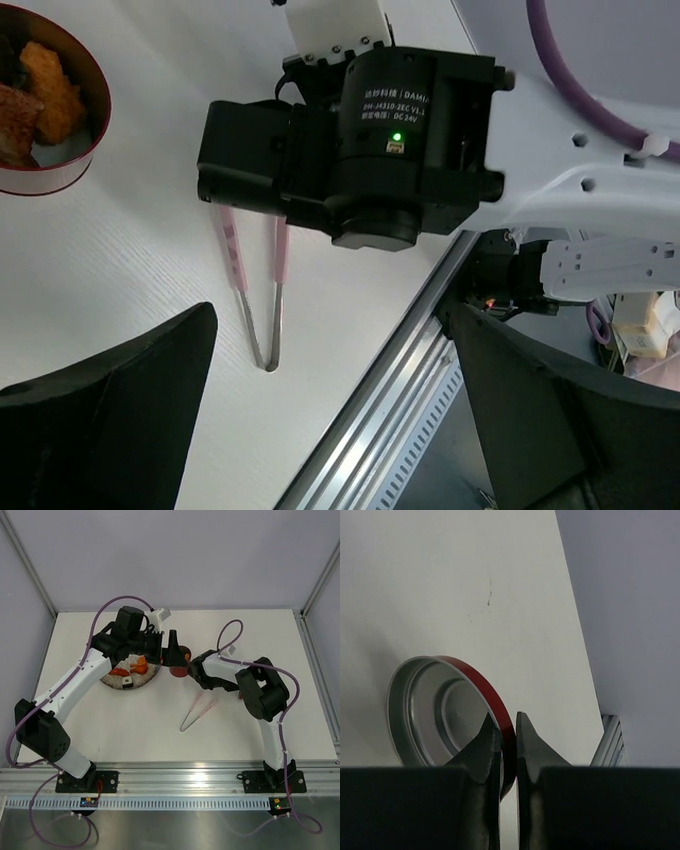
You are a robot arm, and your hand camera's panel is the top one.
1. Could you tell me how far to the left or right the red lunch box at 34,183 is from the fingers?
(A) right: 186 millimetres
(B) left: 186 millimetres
(B)
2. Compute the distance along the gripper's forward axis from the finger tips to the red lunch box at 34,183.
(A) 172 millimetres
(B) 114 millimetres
(B)
